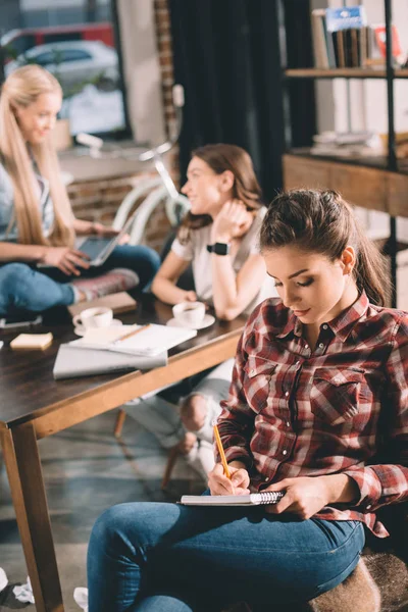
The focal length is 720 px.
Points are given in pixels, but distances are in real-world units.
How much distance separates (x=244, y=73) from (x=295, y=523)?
2.96m

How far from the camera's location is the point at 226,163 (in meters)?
2.13

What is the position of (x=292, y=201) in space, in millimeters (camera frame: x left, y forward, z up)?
(-161, 1313, 191)

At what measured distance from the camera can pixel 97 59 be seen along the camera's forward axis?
430cm

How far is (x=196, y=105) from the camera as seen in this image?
13.3ft

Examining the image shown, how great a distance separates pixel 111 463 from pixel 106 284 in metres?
0.68

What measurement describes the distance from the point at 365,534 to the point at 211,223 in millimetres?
1171

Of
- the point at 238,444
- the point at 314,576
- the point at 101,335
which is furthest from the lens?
the point at 101,335

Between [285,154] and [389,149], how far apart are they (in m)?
0.74

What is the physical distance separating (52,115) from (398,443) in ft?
5.97

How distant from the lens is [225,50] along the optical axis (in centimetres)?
385

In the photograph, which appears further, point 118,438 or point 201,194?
point 118,438

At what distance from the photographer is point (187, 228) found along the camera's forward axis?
2264mm

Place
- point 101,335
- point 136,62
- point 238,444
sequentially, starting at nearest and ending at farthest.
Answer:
point 238,444 < point 101,335 < point 136,62

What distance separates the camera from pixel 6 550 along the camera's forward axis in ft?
6.95

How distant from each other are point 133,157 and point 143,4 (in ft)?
2.98

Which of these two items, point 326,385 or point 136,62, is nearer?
point 326,385

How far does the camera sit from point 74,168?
13.7 ft

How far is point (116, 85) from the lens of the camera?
4.33 metres

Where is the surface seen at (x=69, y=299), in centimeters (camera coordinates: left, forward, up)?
(41, 221, 2)

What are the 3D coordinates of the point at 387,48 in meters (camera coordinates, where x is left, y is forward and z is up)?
(-0.65, 2.55, 0.91)

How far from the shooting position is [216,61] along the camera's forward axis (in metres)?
3.88

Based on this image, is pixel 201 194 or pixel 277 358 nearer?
pixel 277 358
